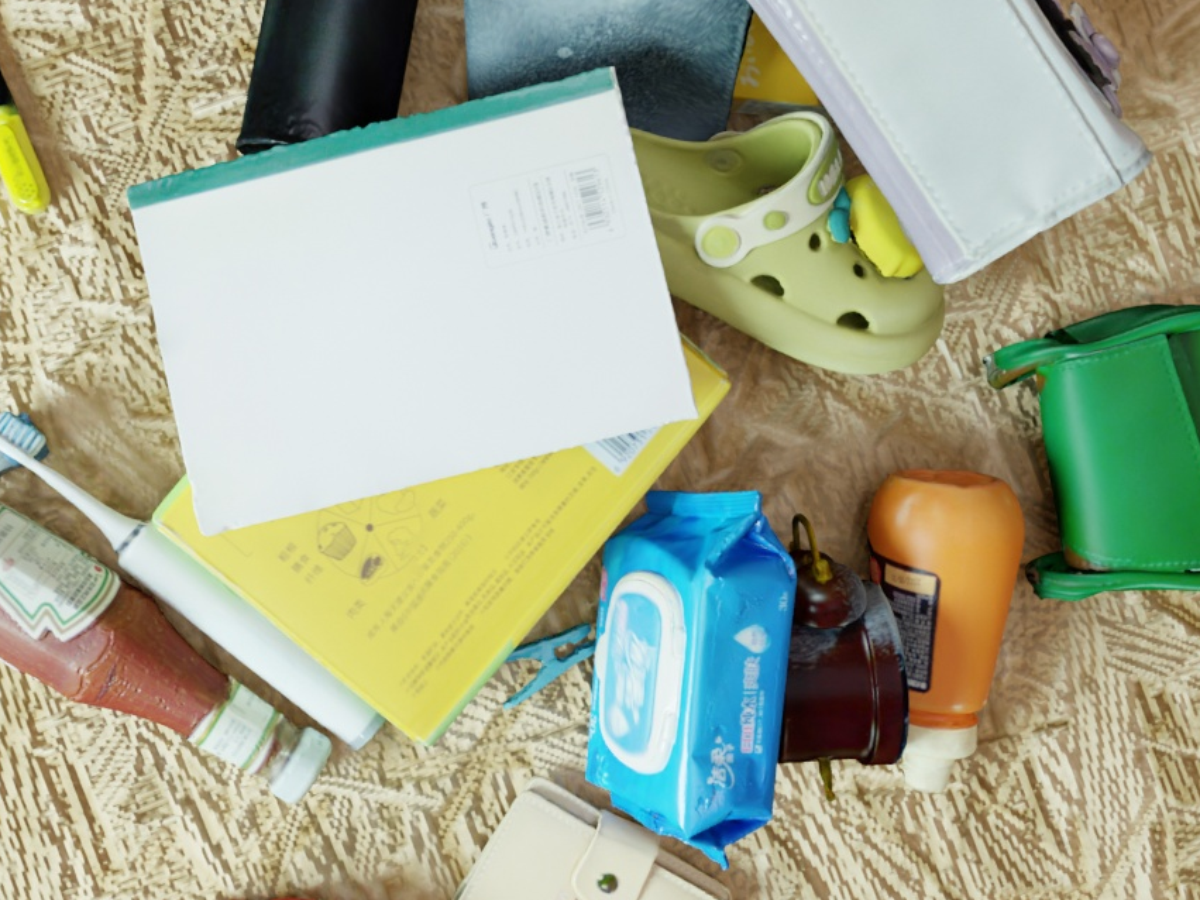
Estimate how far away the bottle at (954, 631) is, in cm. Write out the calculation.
Edge pixels: (944, 470), (944, 788)
Real span ~ 14.7 cm
Apparent span = 788 - 470 = 318 px
Focal length ~ 1290 px
Distance from the camera = focal length * real span / apparent span = 1290 * 14.7 / 318 = 59.6 cm
